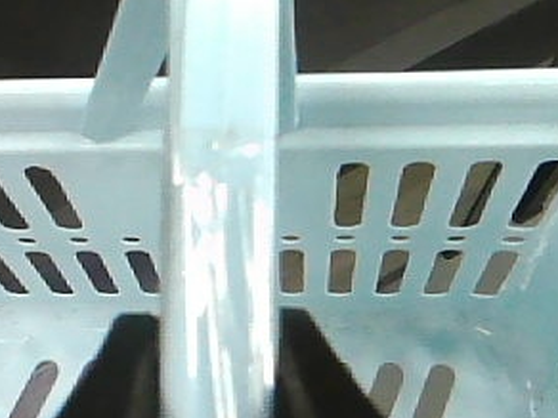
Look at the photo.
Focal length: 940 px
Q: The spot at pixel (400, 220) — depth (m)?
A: Roughly 0.298 metres from the viewpoint.
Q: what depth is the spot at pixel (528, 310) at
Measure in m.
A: Roughly 0.327 metres.
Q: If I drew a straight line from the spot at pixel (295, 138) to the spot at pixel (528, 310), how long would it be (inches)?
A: The distance is about 4.9 inches.
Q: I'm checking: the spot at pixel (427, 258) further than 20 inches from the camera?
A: No.
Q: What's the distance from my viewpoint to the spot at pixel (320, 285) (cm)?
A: It's roughly 33.4 centimetres from the lens.
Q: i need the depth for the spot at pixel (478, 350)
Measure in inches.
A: The spot at pixel (478, 350) sits about 13.5 inches away.
